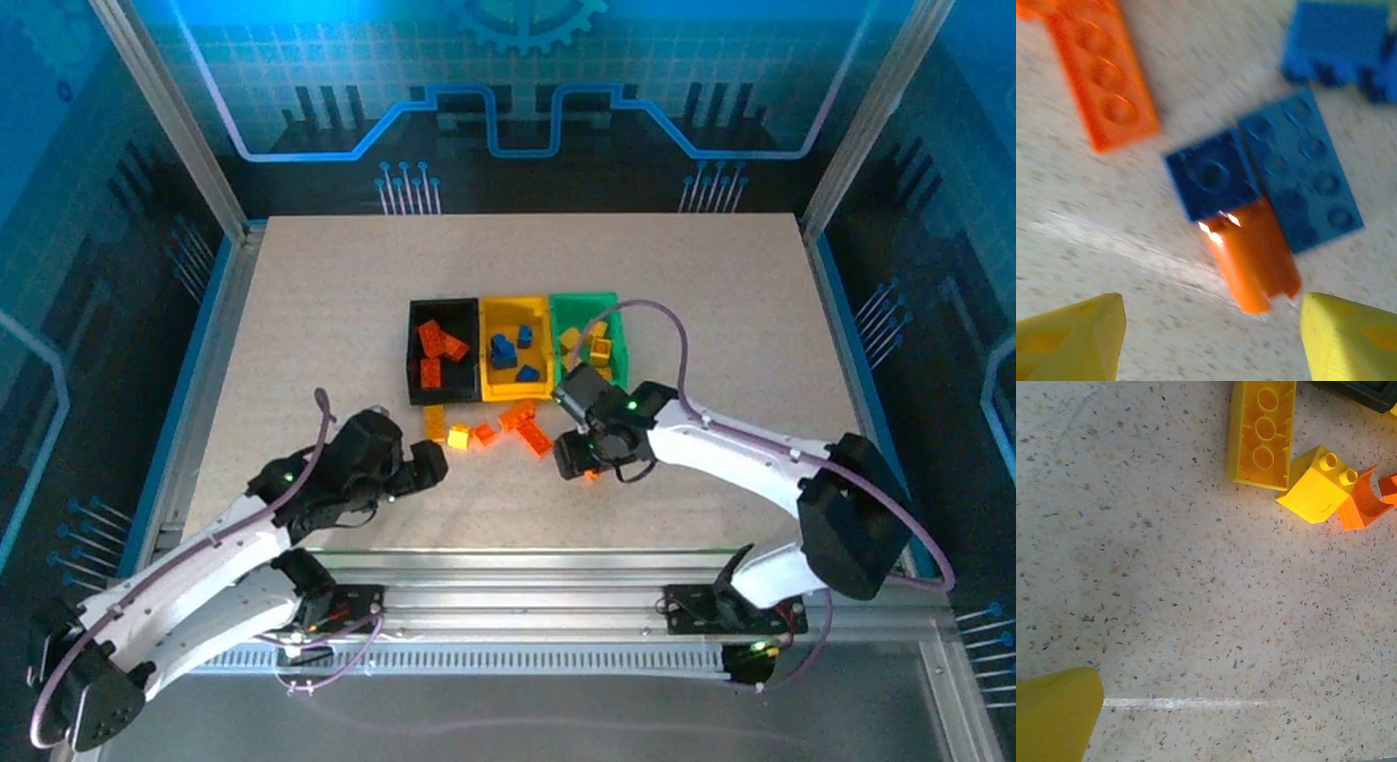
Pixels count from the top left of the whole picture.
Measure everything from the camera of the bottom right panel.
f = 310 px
Q: How far forward is the small yellow brick near (1316, 488), measured from the fingertips along where the gripper points in metres? Digits only.
A: 0.115
Q: How far forward is the long yellow brick near (1262, 432), measured from the fingertips along where the gripper points in metres? Digits only.
A: 0.117
Q: Should you shift left or right to be lined up with the small yellow brick near (1316, 488)?
A: right
